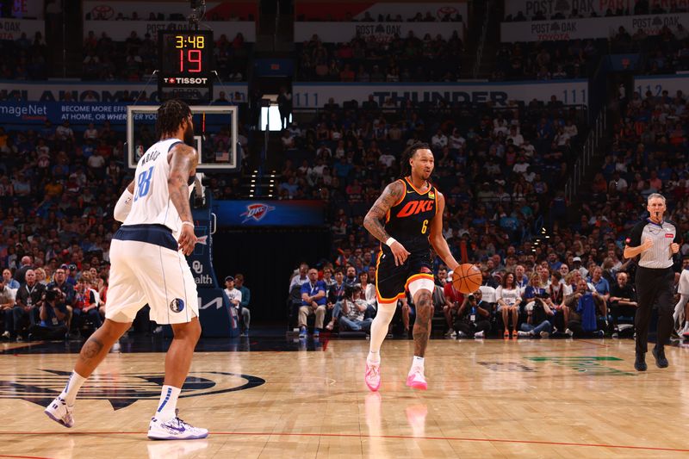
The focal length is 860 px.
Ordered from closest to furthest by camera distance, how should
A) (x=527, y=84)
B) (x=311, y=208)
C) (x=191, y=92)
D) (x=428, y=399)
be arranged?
1. (x=428, y=399)
2. (x=191, y=92)
3. (x=311, y=208)
4. (x=527, y=84)

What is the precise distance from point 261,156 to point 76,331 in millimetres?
9647

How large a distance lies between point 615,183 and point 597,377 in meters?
15.1

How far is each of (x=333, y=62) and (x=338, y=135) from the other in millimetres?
4559

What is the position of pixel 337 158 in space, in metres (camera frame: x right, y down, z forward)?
(-0.21, -2.08, 25.05)

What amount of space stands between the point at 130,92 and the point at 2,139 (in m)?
4.12

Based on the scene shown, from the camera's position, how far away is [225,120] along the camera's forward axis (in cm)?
1642

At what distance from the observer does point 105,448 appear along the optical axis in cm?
534

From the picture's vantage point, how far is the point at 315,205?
72.1 ft

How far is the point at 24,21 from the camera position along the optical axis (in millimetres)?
29875

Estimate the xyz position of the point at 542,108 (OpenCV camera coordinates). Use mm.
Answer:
(6140, -3772, 26781)

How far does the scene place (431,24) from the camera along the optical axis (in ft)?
101

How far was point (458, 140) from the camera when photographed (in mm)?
25625

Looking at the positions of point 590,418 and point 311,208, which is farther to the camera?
point 311,208

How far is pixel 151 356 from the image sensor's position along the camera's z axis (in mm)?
12414

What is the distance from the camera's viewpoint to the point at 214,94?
89.4 ft

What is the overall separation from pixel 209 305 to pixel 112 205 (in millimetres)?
7705

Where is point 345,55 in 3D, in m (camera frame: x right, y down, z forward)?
(0.04, -6.01, 29.80)

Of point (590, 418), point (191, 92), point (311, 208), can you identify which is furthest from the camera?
point (311, 208)

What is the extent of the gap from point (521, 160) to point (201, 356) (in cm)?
1481

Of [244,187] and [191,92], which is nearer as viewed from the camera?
[191,92]

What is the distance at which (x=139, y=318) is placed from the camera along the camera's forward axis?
60.2 ft

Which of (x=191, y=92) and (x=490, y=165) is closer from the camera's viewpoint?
(x=191, y=92)
